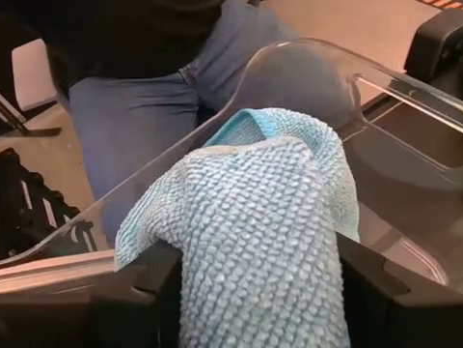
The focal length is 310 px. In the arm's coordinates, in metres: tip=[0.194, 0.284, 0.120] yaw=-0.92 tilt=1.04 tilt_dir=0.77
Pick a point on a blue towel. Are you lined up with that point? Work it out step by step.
Blue towel: at (250, 213)
Going straight down, the gripper lands at: (253, 229)
Error right in the image ≈ 0.003 m
Error up in the image ≈ -0.013 m (as if seen from straight overhead; perspective puts the point's pixel above the landing spot)
Image right, in the arm's axes = (cos(yaw), sin(yaw)) = (cos(-0.92), sin(-0.92)) = (0.606, -0.796)
Image up, in the arm's axes = (-sin(yaw), cos(yaw)) = (0.796, 0.606)
Move = error right * image right + error up * image up = 0.003 * (0.606, -0.796) + (-0.013) * (0.796, 0.606) = (-0.009, -0.010) m
New position = tip + move = (0.194, 0.284) + (-0.009, -0.010) = (0.185, 0.274) m
Length of the move = sqrt((-0.009)^2 + (-0.010)^2) = 0.013 m
Lined up (within 0.02 m)? 0.013 < 0.02, so yes
